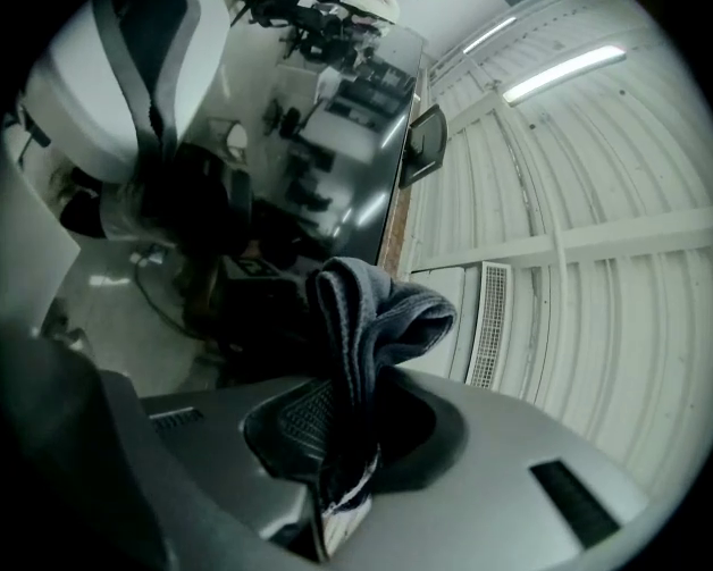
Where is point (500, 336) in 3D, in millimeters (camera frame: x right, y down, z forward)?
(757, 274, 732)

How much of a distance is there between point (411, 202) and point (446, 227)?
17.11 inches

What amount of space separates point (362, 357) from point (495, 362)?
1028mm

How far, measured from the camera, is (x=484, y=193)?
1215 mm

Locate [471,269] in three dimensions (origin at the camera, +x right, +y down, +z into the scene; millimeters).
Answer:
(716, -97, 947)

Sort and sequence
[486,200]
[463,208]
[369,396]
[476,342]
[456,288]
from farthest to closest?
1. [463,208]
2. [486,200]
3. [456,288]
4. [476,342]
5. [369,396]

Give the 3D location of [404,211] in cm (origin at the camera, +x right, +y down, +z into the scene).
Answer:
(47.4, -72.6, 157.4)

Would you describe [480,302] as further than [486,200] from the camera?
No

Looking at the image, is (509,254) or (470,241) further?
(470,241)

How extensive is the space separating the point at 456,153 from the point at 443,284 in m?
1.803

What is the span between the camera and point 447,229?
151.6cm

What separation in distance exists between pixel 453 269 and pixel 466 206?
33.61 inches

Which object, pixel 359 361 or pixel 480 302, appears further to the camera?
pixel 480 302

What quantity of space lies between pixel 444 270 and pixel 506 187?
96.3cm

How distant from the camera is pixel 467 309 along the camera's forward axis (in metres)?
0.908

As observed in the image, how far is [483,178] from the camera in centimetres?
123.8

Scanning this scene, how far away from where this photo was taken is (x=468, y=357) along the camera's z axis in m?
0.814

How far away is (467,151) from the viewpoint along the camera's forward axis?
145.2 cm

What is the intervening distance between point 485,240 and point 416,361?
1071mm

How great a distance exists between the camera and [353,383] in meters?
0.081

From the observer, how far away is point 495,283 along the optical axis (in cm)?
79.4

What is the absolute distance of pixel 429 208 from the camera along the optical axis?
1.823 metres

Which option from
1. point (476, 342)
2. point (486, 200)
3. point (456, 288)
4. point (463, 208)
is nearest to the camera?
point (476, 342)
